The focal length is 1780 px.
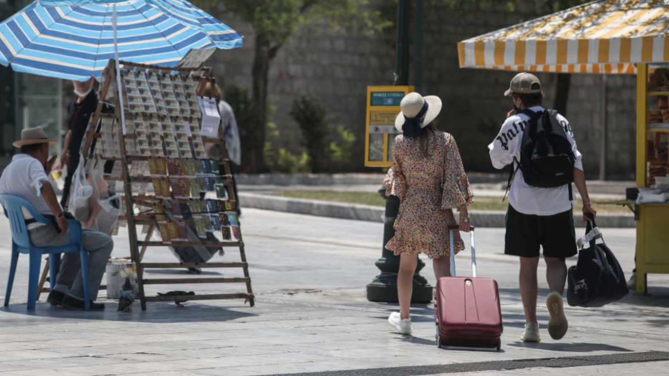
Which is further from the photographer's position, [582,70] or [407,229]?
[582,70]

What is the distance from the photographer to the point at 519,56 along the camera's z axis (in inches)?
650

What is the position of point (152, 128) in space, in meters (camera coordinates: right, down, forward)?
(-1.51, -0.49, 14.70)

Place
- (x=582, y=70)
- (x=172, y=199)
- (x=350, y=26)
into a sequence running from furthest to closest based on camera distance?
(x=350, y=26) → (x=582, y=70) → (x=172, y=199)

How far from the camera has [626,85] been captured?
196ft

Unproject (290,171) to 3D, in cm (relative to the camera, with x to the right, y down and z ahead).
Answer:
(-125, -47, 4994)

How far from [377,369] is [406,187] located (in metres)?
2.58

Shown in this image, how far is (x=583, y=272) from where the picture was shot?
38.5ft

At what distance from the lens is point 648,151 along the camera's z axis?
17.2 m

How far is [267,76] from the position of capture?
1975 inches

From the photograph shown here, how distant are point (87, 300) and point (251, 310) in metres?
1.37

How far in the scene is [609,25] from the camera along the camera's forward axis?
16437 mm

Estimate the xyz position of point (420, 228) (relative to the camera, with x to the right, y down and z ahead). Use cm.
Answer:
(57, 27, 1189)

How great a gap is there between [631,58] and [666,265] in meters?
2.30

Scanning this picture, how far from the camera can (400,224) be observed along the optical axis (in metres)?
12.1

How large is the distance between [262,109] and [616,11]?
101 feet

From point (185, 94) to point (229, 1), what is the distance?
2828cm

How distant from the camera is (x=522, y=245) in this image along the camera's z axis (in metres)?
12.0

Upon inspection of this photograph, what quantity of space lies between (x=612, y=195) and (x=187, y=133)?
29581mm

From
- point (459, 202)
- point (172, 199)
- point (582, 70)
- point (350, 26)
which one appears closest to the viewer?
point (459, 202)

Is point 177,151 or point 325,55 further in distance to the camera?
point 325,55

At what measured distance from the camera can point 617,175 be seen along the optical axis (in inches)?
2354

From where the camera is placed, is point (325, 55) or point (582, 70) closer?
point (582, 70)
